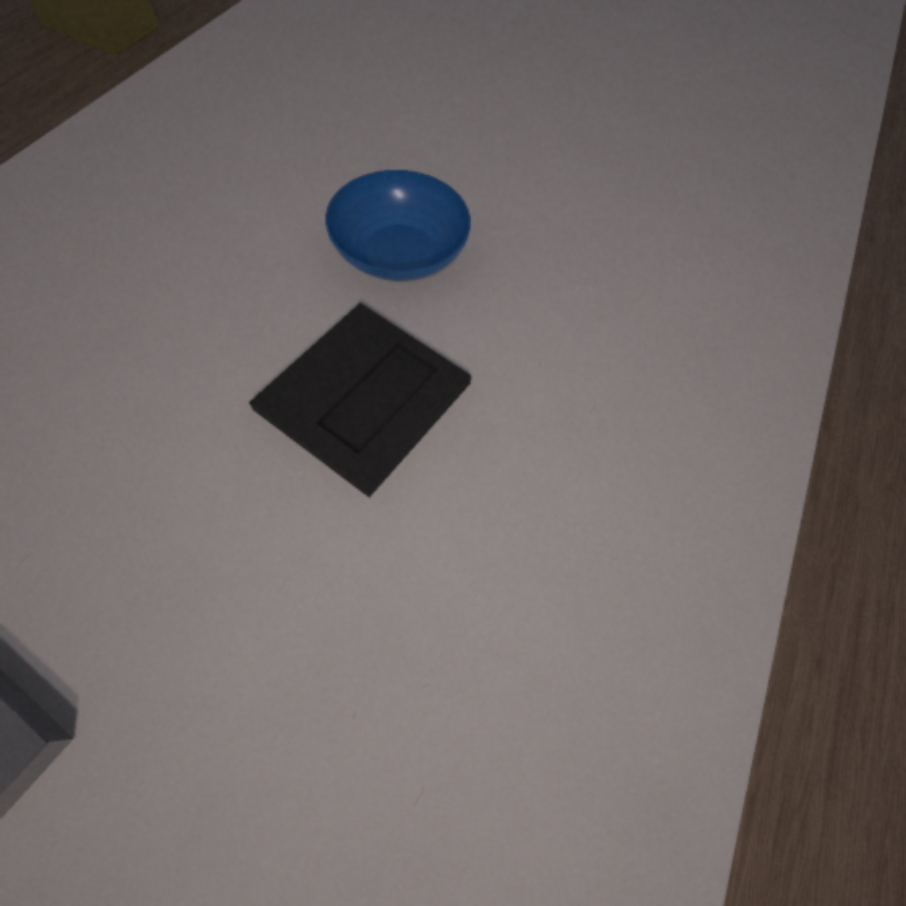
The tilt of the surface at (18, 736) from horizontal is 0°.
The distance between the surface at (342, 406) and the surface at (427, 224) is 7 in.
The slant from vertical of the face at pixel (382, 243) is 90°.
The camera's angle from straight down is 26°.
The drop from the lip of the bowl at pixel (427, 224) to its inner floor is 1 in.
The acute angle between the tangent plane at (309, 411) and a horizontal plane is 1°.
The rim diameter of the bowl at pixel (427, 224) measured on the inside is 4 in.
